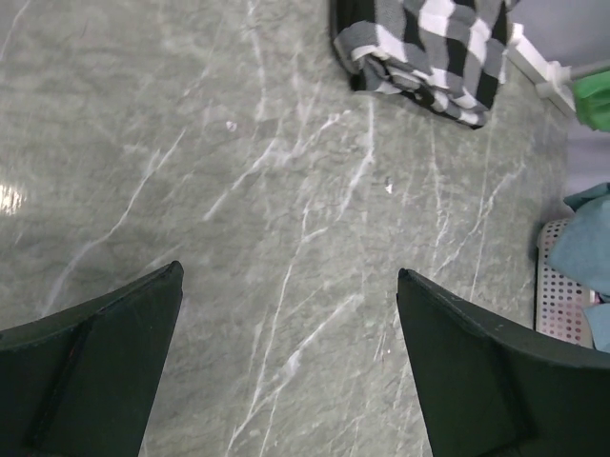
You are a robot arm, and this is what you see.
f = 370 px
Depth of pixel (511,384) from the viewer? The depth is 6.8 cm.
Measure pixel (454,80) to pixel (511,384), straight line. Roughly 37.5 cm in a straight line.
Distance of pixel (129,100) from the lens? Close to 21.0 cm.
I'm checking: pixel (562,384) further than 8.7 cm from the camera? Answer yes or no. No
